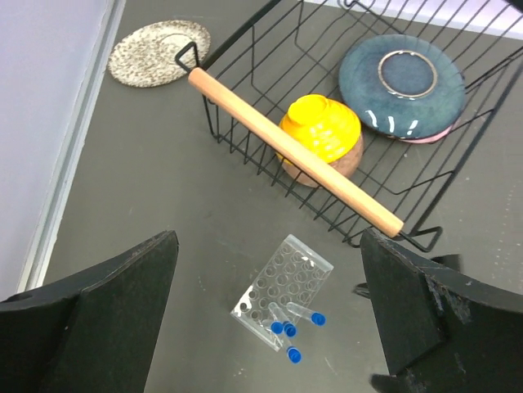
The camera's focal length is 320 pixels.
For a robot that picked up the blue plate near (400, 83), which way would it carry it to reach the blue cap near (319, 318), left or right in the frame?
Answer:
Left.
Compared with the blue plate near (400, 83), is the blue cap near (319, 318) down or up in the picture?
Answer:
Down.
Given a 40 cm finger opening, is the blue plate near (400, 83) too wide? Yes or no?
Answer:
No.
